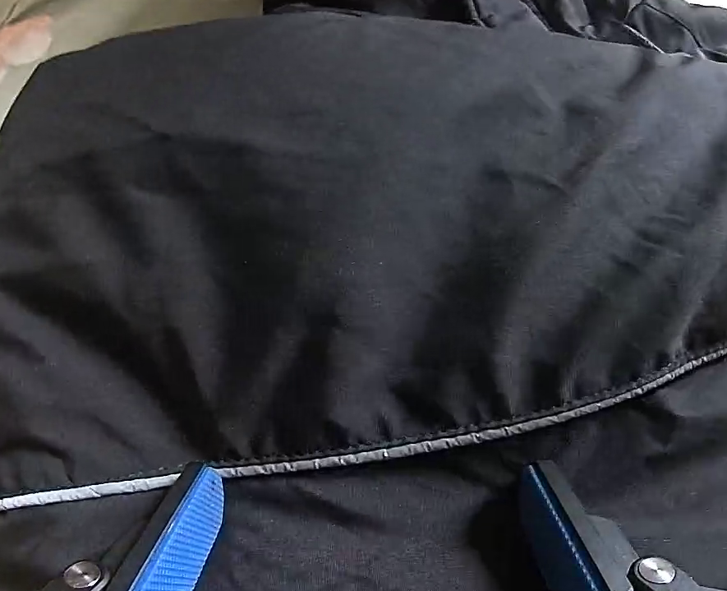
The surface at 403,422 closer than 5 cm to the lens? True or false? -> false
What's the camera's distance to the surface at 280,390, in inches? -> roughly 4.5 in
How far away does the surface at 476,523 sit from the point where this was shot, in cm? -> roughly 10.3 cm
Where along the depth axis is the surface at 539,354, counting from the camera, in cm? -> roughly 11.2 cm
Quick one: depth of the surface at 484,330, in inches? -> roughly 4.5 in
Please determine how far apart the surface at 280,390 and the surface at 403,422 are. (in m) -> roughly 0.029 m
